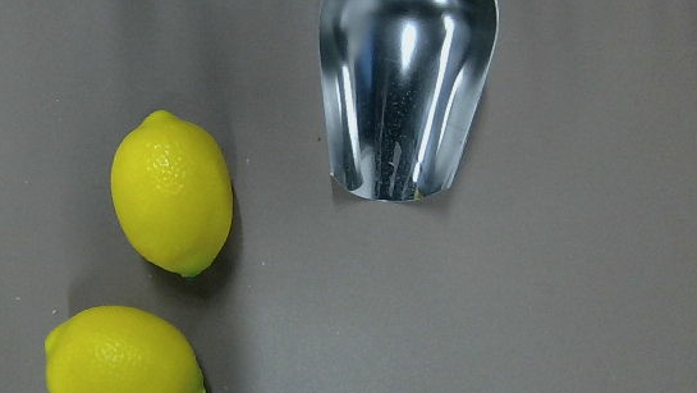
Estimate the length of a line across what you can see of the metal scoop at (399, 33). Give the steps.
True size ≈ 9.5 cm
Edge pixels: (320, 33), (495, 33)
Size in pixels = 495 − 320 = 175 px
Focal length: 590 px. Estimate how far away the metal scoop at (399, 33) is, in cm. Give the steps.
Depth = focal length × true size ÷ size in pixels = 590 × 9.5 ÷ 175 = 32.0 cm
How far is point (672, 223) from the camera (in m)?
0.352
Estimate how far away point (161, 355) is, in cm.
32.0
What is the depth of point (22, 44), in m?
0.375
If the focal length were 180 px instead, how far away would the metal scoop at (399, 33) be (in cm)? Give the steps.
Depth = focal length × true size ÷ size in pixels = 180 × 9.5 ÷ 175 = 9.8 cm
